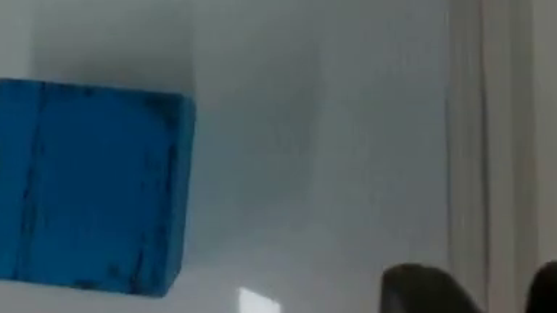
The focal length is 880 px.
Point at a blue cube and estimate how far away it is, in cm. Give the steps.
Location: (83, 184)
Edges: (75, 287), (97, 86)
Size in the image = sqrt((97 - 75)^2 + (287 - 86)^2) = 202 px
True size: about 5.0 cm
Depth = focal length * true size / size in the image = 880 * 5.0 / 202 = 21.8 cm
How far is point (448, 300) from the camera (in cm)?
10.5
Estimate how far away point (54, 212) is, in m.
0.219
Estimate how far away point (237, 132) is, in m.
0.267
